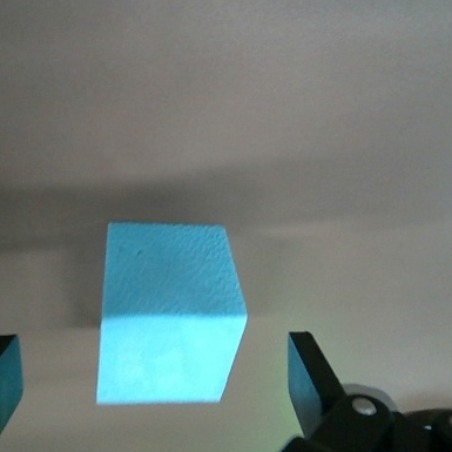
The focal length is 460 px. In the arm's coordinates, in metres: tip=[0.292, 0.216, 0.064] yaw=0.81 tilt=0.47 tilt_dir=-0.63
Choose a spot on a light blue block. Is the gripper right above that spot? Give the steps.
Light blue block: pixel (169, 314)
Where the gripper would land: (154, 300)
Error right in the picture ≈ 0.006 m
Error up in the picture ≈ -0.003 m
Picture right, in the arm's axes = (cos(yaw), sin(yaw)) = (cos(0.81), sin(0.81)) = (0.689, 0.724)
Picture up, in the arm's axes = (-sin(yaw), cos(yaw)) = (-0.724, 0.689)
Move = error right × picture right + error up × picture up = 0.006 × (0.689, 0.724) + (-0.003) × (-0.724, 0.689) = (0.006, 0.002) m
Target = tip + move = (0.292, 0.216) + (0.006, 0.002) = (0.298, 0.218) m
Length of the move = √(0.006² + 0.002²) = 0.006 m
Lined up (within 0.02 m)? 0.006 < 0.02, so yes
